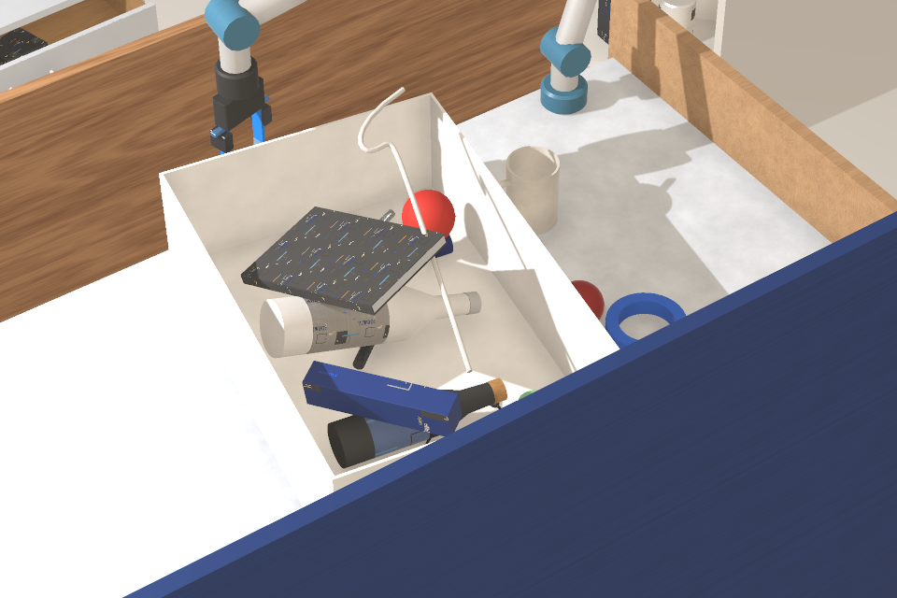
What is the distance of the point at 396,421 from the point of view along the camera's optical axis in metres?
2.751

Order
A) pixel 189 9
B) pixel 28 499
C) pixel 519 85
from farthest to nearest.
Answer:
pixel 189 9 → pixel 519 85 → pixel 28 499

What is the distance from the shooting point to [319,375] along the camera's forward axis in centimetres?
276.7

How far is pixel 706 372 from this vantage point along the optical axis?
2321 mm

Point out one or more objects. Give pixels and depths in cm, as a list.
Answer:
- box (382, 399): 273.0 cm

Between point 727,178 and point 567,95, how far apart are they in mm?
273

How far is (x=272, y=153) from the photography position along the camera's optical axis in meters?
3.010

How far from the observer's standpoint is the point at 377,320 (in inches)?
112.39

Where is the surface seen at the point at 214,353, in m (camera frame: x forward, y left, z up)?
(2.946, 0.312, -0.073)

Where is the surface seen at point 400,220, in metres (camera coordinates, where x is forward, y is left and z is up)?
(3.128, 0.068, 0.110)

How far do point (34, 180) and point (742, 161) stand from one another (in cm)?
100.9

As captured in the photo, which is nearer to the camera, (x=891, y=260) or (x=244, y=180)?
(x=891, y=260)

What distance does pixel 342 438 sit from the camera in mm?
2749

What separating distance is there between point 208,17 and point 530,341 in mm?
602

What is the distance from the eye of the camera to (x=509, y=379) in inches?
114.28

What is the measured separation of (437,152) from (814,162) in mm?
523

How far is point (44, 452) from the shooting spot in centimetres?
282.1

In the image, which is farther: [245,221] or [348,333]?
[245,221]
